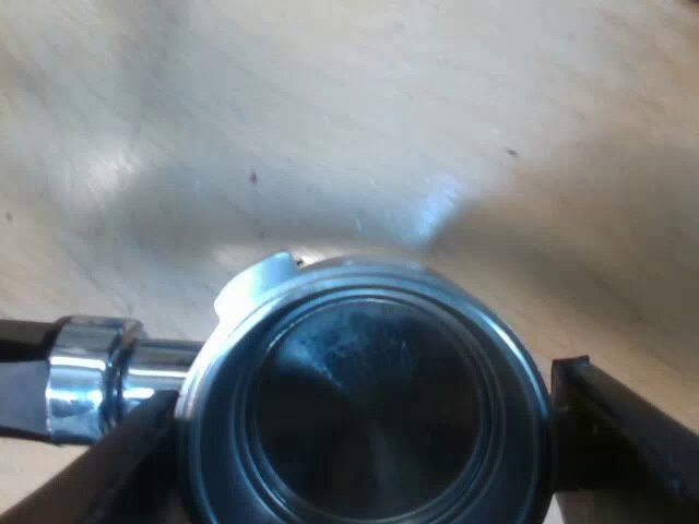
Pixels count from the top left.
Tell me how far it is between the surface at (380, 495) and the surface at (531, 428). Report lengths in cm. Close to 3.1 centimeters.
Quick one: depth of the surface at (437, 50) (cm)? Somewhere near 25.0 centimeters.
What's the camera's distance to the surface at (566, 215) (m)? About 0.247 meters from the camera.
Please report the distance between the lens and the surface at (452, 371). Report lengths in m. That's 0.122 meters.
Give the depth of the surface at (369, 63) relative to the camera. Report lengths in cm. Estimated at 25.7 centimeters.
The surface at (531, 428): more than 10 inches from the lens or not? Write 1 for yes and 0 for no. 0
